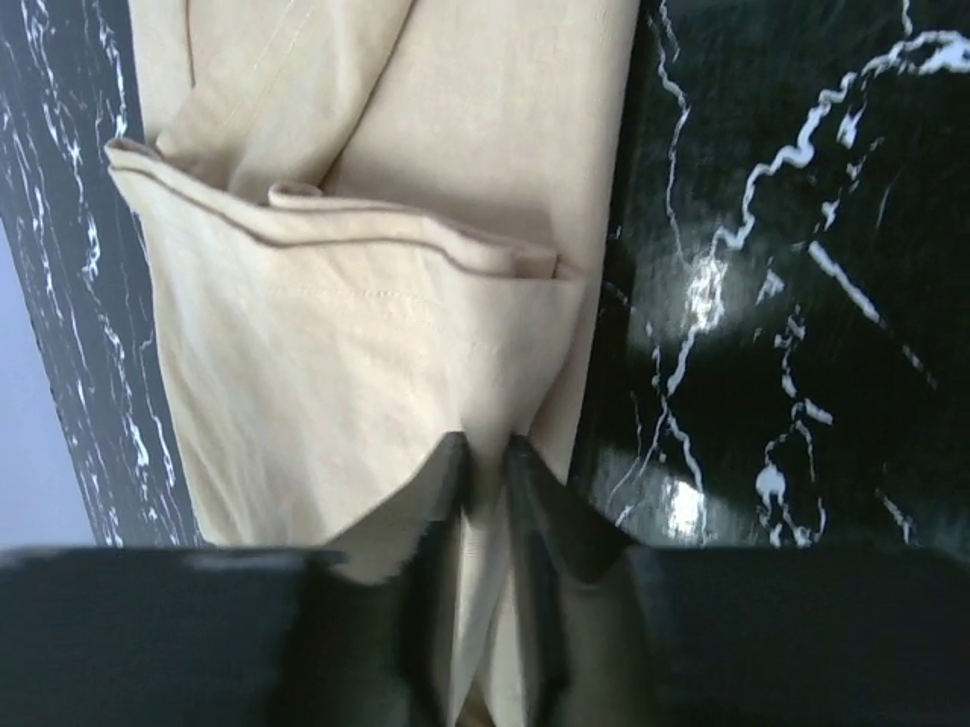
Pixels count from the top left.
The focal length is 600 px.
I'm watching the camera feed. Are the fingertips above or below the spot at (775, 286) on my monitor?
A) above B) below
B
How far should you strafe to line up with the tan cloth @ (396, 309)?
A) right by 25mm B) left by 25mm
B
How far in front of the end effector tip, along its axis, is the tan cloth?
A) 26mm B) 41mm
B
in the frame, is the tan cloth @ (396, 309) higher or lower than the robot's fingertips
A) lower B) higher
B
